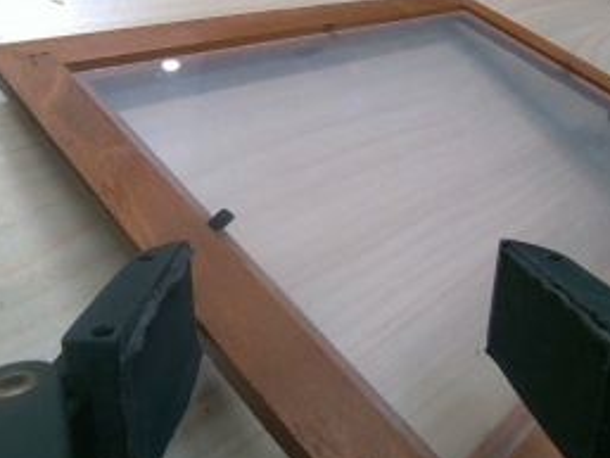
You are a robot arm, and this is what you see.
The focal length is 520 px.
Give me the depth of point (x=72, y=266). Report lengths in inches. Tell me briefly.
5.5 in or so.
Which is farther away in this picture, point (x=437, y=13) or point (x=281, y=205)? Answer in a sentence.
The more distant is point (x=437, y=13).
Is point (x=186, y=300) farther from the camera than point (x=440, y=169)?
No
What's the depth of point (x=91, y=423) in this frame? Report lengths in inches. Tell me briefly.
Roughly 2.5 in from the viewpoint.
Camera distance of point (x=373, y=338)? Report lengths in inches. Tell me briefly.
Roughly 6.2 in.
